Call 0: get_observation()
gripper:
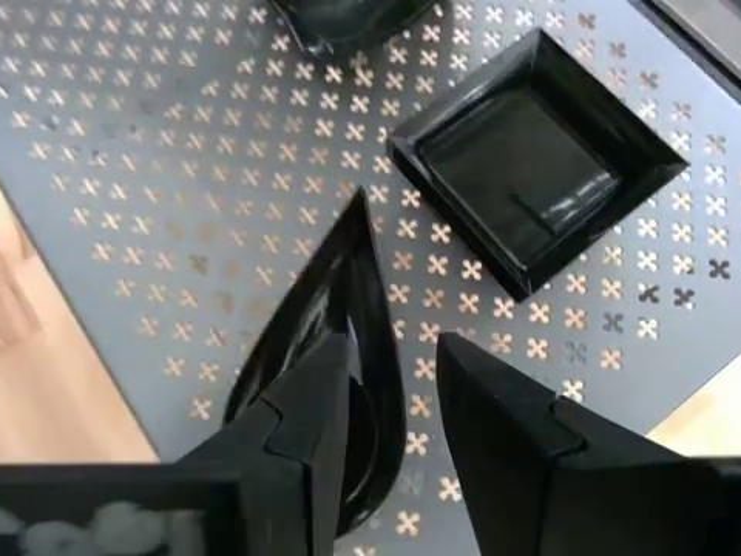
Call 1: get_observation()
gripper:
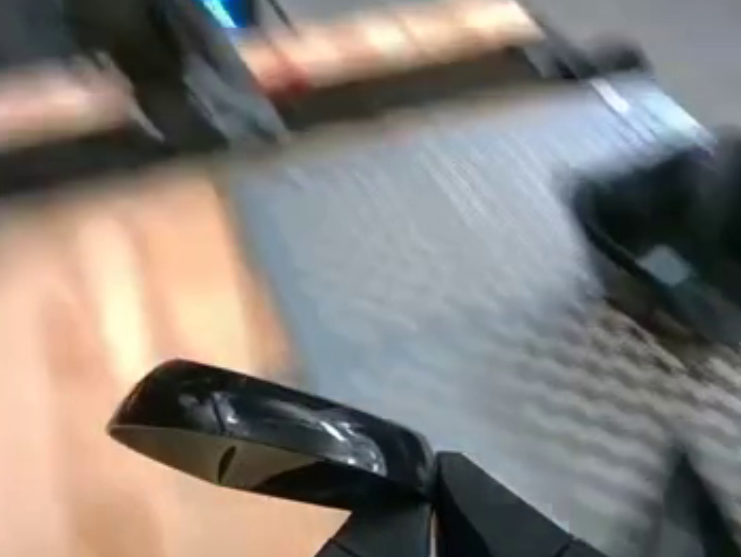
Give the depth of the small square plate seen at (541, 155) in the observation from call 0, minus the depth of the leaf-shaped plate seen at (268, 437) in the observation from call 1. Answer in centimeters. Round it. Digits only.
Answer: 6
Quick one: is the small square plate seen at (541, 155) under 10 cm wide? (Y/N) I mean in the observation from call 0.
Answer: Y
